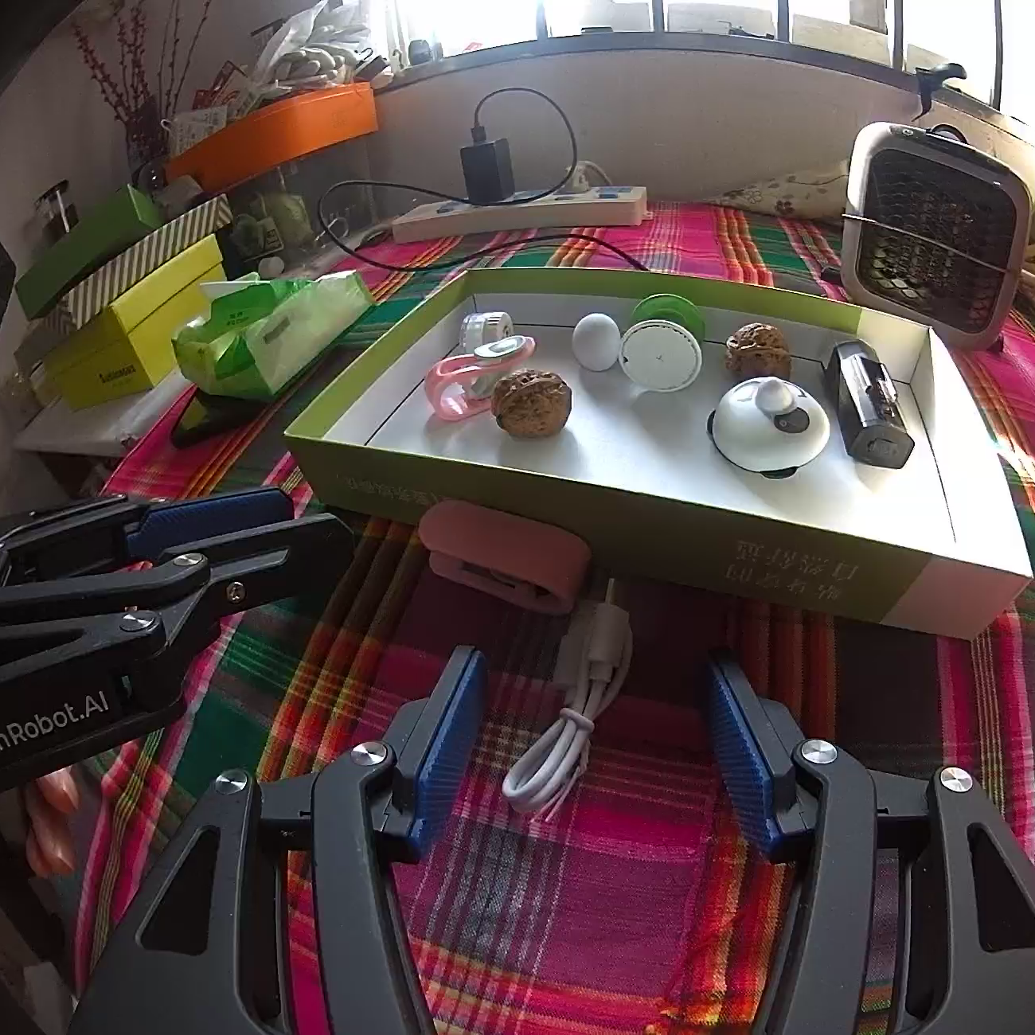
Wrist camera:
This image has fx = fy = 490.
the on-screen vertical direction for getting the plaid cloth at [633, 911] to the white round toy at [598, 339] is up
Vertical direction of the small fan from the plaid cloth at [633, 911] in the frame: up
Taking the pink case at [522, 562] as reference, the small fan appears on the right side in the photo.
The plaid cloth at [633, 911], compared to the small fan, appears on the left side in the image.
